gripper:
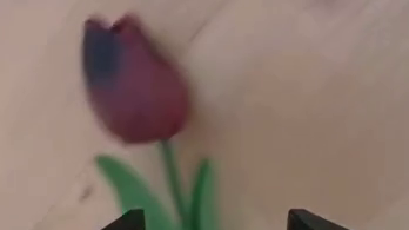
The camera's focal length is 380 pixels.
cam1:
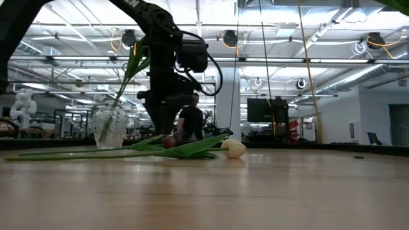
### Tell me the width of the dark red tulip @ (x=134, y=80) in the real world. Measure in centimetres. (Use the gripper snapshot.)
approx. 3.3 cm

